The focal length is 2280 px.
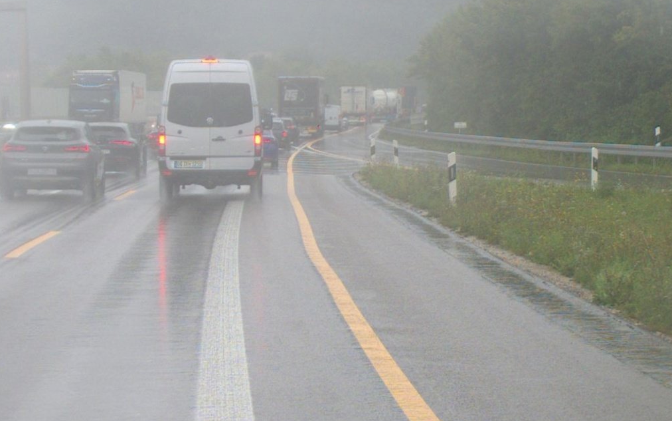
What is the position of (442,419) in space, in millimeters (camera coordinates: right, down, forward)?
(553, 1074, 11879)

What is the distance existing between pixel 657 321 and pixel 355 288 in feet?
10.2

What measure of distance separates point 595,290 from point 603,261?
5.46 ft

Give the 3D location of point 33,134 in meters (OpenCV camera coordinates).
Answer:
(-5.61, -1.40, 41.99)

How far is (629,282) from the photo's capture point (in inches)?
780

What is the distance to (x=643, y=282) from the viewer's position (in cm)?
1961

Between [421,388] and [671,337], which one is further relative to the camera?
[671,337]

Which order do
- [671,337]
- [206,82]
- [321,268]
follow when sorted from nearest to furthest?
[671,337] < [321,268] < [206,82]

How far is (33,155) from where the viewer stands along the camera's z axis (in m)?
41.8

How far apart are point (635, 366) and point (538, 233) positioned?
44.7 ft

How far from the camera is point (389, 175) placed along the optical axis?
55.9 m

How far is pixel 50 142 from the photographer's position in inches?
1653

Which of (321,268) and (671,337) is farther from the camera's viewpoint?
(321,268)

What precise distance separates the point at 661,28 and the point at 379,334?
213ft

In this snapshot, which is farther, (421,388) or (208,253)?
(208,253)

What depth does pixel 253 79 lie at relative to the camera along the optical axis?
4192 cm

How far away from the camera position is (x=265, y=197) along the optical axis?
41.7 metres

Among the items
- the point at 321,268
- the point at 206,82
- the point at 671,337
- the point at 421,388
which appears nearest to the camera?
the point at 421,388

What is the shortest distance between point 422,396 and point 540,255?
527 inches

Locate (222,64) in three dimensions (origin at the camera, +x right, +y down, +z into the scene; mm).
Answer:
(-2103, -2672, 41927)

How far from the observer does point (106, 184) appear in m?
42.2

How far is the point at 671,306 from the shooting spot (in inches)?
704

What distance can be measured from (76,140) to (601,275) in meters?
21.5
